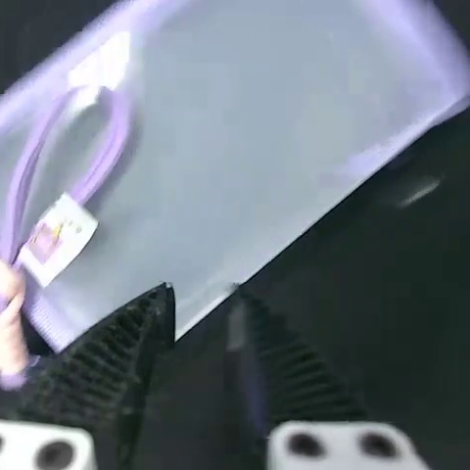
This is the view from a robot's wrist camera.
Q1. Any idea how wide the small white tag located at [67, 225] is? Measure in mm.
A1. Around 22 mm, I'd say.

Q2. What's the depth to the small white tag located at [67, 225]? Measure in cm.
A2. Its depth is about 19.1 cm.

